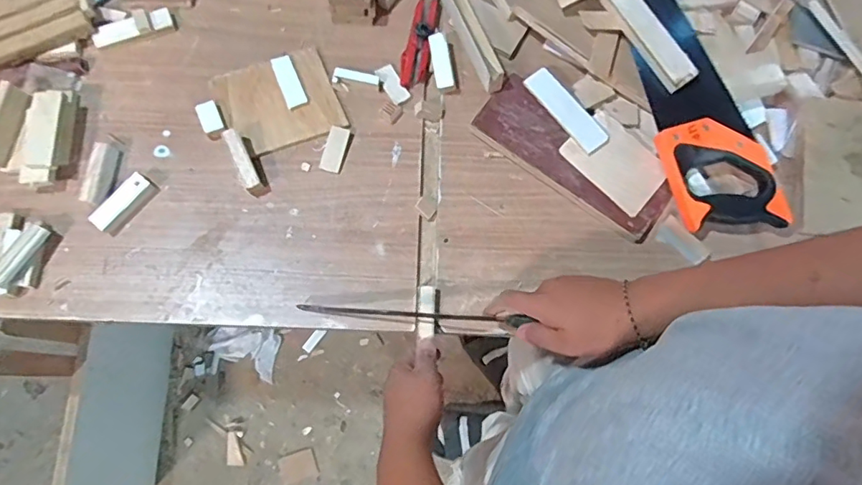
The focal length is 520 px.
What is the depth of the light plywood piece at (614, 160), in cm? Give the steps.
Endpoints: (570, 137), (646, 204)
Real size ≈ 12.1 cm
Size in pixels = √((646 − 570)² + (204 − 137)²) = 101 px
Depth = focal length × real size ÷ size in pixels = 520 × 12.1 ÷ 101 = 62.3 cm
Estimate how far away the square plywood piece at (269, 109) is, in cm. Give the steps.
Endpoints: (227, 123), (333, 89)
Real size ≈ 13.7 cm
Size in pixels = √((333 − 227)² + (123 − 89)²) = 111 px
Depth = focal length × real size ÷ size in pixels = 520 × 13.7 ÷ 111 = 64.2 cm
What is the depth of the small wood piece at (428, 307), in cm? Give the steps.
Endpoints: (427, 285), (425, 337)
Real size ≈ 5.8 cm
Size in pixels = √((427 − 425)² + (337 − 285)²) = 52 px
Depth = focal length × real size ÷ size in pixels = 520 × 5.8 ÷ 52 = 58.0 cm
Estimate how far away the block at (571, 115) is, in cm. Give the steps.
Endpoints: (532, 73), (600, 147)
Real size ≈ 12.2 cm
Size in pixels = √((600 − 532)² + (147 − 73)²) = 100 px
Depth = focal length × real size ÷ size in pixels = 520 × 12.2 ÷ 100 = 63.4 cm
